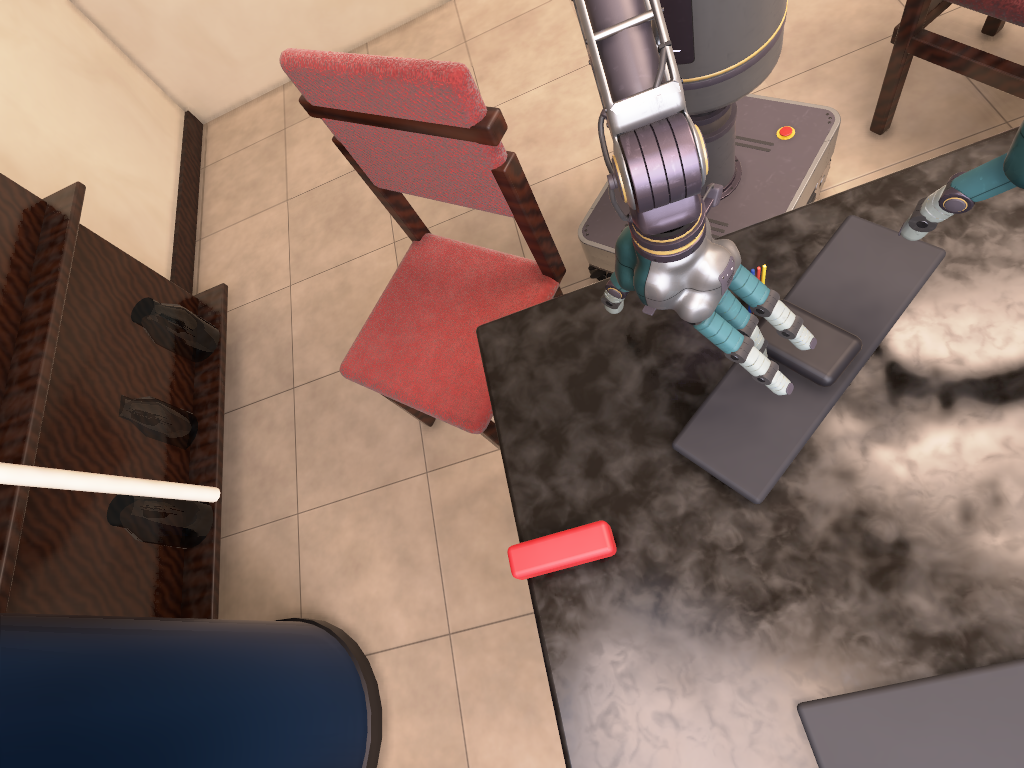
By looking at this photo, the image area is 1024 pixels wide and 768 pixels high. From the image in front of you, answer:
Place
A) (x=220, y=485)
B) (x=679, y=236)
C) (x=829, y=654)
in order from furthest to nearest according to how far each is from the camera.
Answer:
(x=220, y=485)
(x=829, y=654)
(x=679, y=236)

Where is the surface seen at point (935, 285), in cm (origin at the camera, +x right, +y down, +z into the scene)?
(62.8, -14.6, 85.3)

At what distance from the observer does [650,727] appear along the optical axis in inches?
29.83

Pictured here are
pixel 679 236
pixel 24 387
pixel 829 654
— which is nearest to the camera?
pixel 679 236

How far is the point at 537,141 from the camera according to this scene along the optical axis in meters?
2.303

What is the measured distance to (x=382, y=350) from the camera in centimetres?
151.9

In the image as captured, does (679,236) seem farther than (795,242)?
No

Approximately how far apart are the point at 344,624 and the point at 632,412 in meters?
1.317

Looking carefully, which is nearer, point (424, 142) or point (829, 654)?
point (829, 654)

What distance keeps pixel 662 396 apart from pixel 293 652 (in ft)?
3.891

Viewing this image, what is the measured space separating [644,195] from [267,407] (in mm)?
2007

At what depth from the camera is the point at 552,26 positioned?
253.8cm

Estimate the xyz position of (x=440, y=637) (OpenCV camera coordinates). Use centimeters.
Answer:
(-20.8, 73.8, 167.5)

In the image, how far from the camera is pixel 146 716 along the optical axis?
3.350ft

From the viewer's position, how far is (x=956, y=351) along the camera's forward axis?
811 millimetres

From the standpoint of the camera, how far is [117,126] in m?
2.567

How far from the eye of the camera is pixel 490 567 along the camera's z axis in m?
1.706

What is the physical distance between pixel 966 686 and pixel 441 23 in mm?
3133

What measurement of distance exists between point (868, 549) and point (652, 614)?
29.5 centimetres

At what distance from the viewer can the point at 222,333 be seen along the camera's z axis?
7.253ft

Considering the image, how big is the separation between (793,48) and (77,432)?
2665 mm

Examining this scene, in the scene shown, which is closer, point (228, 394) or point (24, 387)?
point (24, 387)

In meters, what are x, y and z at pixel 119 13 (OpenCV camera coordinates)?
(-1.788, -1.688, 2.621)
